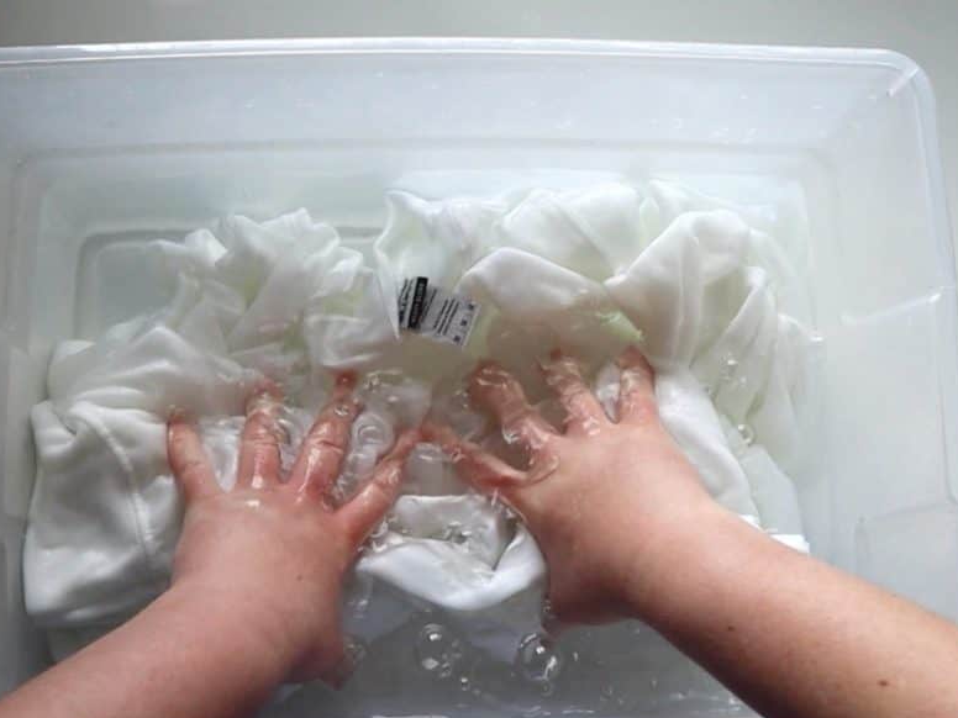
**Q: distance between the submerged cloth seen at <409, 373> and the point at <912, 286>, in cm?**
Close to 27.9 centimeters.

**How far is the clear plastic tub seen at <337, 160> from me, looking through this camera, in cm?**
Around 80.9 centimeters.

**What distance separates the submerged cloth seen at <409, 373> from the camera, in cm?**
I'd say 79.7 centimeters.

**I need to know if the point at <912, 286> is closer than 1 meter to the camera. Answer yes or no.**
Yes.

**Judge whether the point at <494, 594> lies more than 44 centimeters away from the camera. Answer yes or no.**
Yes.

